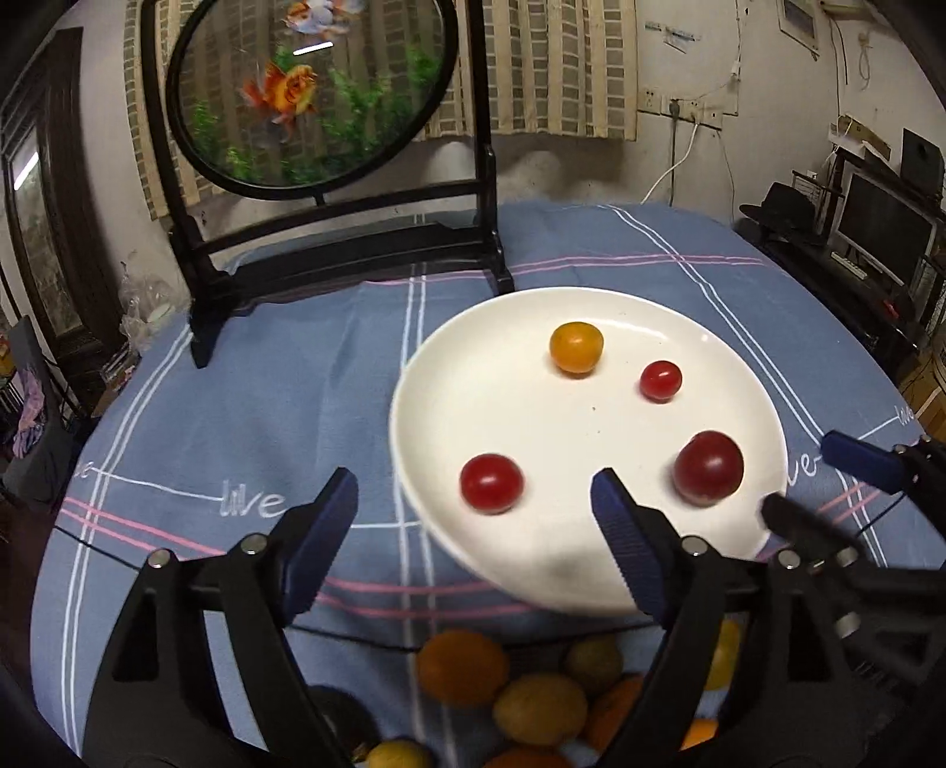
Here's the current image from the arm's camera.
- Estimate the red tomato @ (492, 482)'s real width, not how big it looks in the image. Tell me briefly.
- 3.2 cm, roughly.
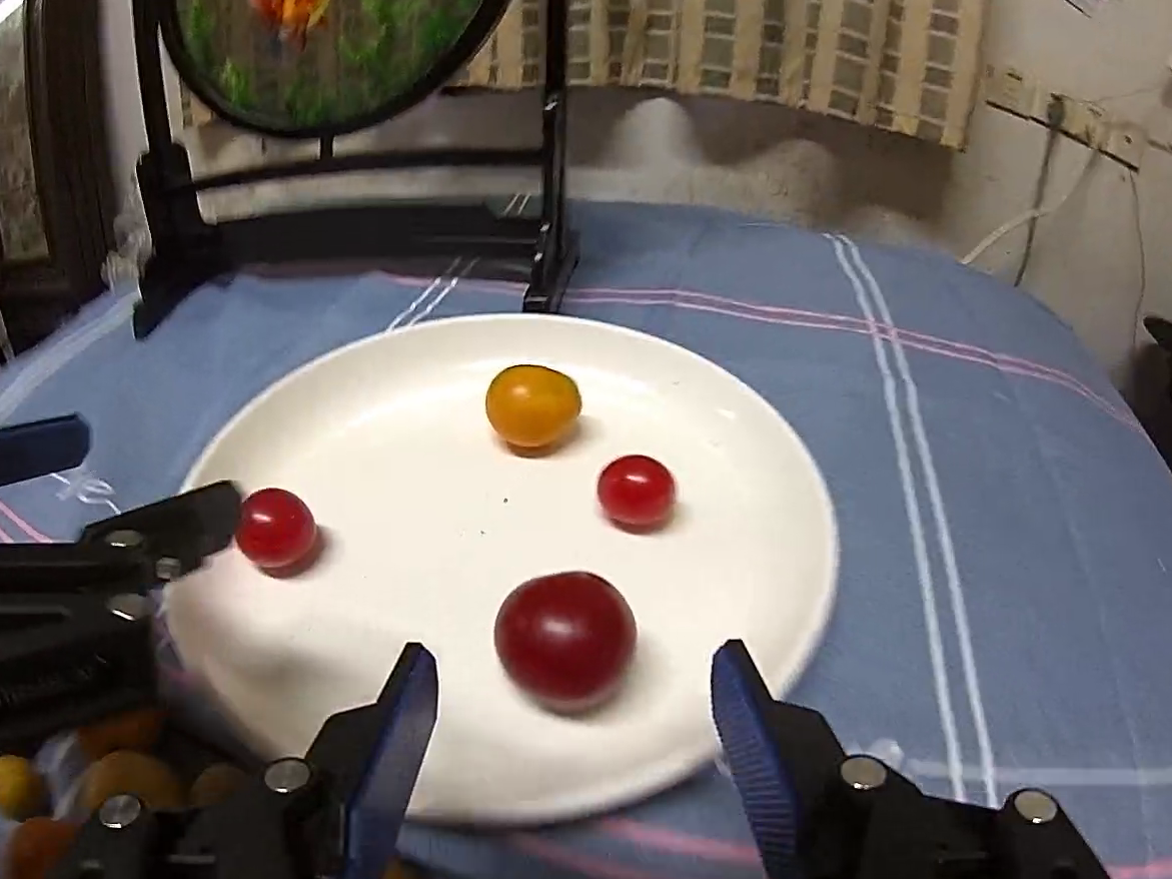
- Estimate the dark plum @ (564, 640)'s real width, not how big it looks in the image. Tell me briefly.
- 4.0 cm, roughly.
